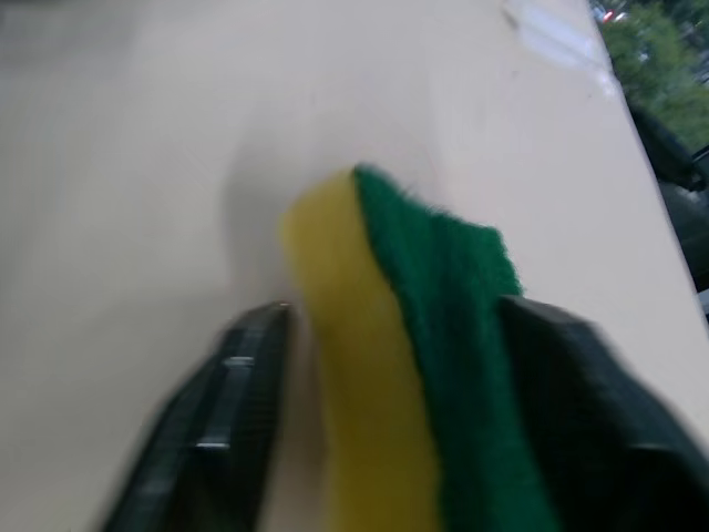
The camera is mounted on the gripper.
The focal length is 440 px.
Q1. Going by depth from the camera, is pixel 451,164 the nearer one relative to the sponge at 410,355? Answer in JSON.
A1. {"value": false}

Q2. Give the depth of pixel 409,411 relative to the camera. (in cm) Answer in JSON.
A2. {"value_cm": 8.9}

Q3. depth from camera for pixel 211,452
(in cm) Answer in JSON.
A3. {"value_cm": 6.1}

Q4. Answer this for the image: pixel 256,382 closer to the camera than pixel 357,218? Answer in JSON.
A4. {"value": true}

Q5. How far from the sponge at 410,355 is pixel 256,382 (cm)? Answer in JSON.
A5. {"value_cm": 3.6}

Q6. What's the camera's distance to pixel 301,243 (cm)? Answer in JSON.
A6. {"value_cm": 11.1}

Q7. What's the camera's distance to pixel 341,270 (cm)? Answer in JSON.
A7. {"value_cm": 10.3}

